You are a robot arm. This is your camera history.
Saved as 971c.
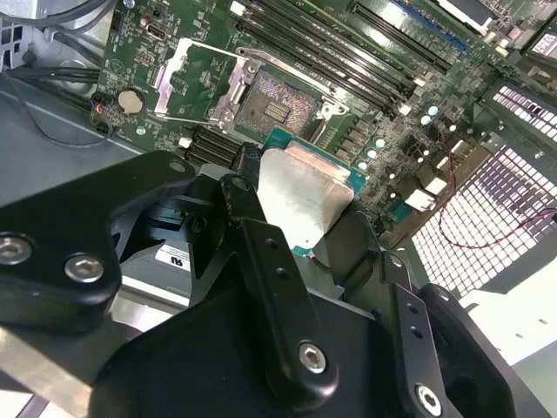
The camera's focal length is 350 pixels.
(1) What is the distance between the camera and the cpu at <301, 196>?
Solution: ~145mm
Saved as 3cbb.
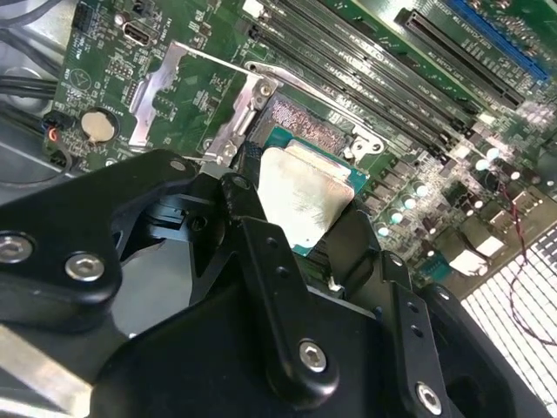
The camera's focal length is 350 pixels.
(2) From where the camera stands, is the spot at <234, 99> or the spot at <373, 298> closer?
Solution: The spot at <373, 298>
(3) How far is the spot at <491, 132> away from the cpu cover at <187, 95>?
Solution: ~195mm
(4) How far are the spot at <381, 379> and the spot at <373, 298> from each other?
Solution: ~32mm
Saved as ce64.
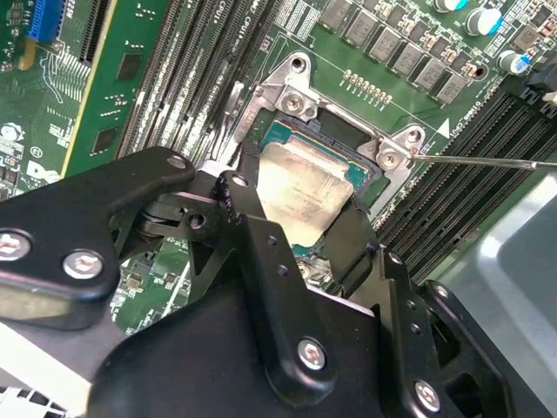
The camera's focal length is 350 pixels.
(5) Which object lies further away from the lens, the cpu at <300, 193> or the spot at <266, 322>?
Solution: The cpu at <300, 193>
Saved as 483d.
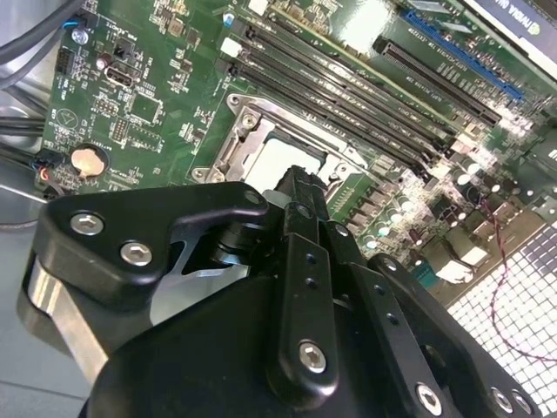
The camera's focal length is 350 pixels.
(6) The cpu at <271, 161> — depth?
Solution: ~221mm
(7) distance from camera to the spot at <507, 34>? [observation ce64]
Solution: ~123mm
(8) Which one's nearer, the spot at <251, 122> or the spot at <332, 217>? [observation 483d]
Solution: The spot at <251, 122>
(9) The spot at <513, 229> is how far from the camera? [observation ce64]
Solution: ~159mm
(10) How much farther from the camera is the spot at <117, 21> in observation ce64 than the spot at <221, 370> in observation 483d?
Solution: 38mm
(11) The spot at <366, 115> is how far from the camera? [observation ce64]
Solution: ~139mm
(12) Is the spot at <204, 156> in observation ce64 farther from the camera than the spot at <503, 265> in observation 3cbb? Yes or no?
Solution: No
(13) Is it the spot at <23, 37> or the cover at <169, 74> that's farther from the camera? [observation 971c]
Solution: The spot at <23, 37>
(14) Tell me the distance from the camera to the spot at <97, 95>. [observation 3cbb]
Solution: ~209mm
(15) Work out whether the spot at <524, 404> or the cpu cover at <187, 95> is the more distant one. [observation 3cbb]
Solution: The cpu cover at <187, 95>
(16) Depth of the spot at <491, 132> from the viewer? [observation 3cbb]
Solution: ~222mm
